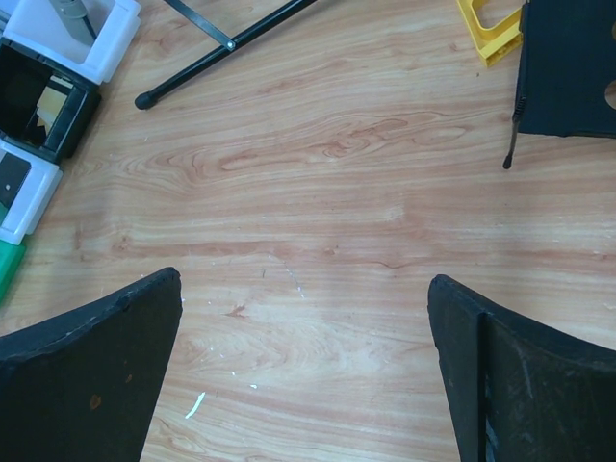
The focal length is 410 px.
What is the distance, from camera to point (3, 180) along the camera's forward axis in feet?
2.077

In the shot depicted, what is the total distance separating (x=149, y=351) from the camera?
122mm

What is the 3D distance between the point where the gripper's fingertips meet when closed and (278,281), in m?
0.244

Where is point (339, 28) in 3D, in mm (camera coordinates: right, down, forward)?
(32, -208, 420)

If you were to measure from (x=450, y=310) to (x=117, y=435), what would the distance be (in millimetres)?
95

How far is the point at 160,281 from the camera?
0.136 meters

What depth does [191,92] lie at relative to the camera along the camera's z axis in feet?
1.655

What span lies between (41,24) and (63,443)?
71.5cm

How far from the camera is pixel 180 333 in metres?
0.433

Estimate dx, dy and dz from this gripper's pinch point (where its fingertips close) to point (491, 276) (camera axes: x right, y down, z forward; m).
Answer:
(0.139, 0.017, 0.155)

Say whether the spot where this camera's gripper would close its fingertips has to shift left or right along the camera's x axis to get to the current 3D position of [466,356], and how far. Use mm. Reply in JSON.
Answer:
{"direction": "right", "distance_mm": 43}

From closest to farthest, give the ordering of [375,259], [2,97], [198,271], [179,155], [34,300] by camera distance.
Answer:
[375,259] < [198,271] < [179,155] < [34,300] < [2,97]

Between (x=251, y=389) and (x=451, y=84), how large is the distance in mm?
325

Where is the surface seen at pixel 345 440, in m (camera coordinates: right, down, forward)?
(0.030, 0.168, 0.330)

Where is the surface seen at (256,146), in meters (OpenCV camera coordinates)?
(-0.054, -0.089, 0.438)

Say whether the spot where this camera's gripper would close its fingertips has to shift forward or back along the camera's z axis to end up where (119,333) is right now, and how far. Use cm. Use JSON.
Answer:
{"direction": "back", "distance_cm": 4.5}

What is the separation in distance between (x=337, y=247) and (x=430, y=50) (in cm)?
19.7

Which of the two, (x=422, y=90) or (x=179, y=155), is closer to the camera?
(x=422, y=90)

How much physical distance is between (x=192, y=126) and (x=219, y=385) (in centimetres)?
29.2

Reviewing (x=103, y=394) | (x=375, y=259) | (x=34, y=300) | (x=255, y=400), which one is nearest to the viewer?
(x=103, y=394)

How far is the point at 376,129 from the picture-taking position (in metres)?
0.375

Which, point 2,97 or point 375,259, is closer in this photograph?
point 375,259

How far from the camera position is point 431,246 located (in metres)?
0.330

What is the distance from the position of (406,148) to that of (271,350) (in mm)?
218

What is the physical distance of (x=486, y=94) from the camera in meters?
0.335

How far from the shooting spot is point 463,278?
31.4cm

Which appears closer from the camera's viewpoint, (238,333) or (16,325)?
(238,333)
